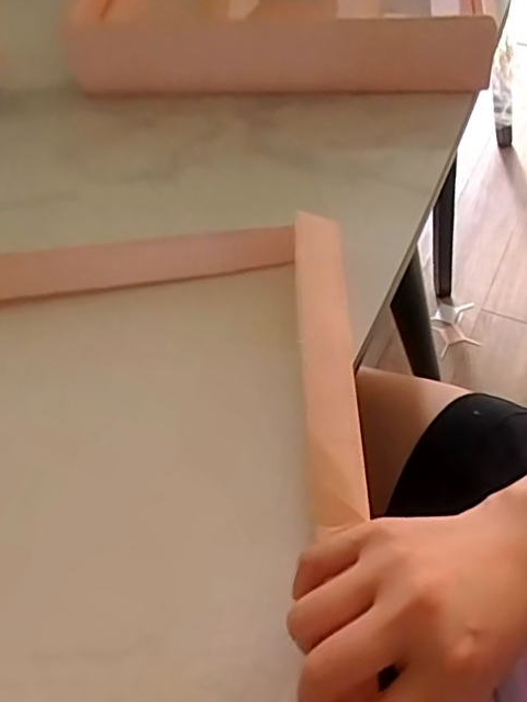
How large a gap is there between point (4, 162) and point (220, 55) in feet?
0.596

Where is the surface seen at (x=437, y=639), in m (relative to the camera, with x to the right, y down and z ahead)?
(0.068, 0.111, 0.244)

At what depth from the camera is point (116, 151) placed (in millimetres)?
527

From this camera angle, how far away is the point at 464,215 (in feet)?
4.240

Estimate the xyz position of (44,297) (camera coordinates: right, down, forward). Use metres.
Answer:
(-0.129, -0.034, 0.441)

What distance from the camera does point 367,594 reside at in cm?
26.1

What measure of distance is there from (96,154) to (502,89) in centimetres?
67.3

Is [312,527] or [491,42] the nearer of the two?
[312,527]

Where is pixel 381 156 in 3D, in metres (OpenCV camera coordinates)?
(0.092, -0.145, 0.482)

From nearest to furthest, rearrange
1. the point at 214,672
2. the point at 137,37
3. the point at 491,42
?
the point at 214,672 → the point at 491,42 → the point at 137,37

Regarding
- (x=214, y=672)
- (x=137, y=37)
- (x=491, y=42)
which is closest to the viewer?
(x=214, y=672)

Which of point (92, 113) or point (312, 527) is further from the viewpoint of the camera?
point (92, 113)

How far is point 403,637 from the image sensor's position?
0.249 metres

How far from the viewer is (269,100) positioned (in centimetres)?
53.2

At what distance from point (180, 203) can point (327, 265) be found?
0.518ft

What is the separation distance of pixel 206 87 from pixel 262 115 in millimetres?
55

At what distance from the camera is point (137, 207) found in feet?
1.661

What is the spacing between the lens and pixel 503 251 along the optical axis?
125.0cm

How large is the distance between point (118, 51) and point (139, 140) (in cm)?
7.4

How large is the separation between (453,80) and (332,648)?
1.388 ft

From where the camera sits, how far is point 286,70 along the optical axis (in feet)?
1.695

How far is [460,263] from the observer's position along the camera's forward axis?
1.255 m
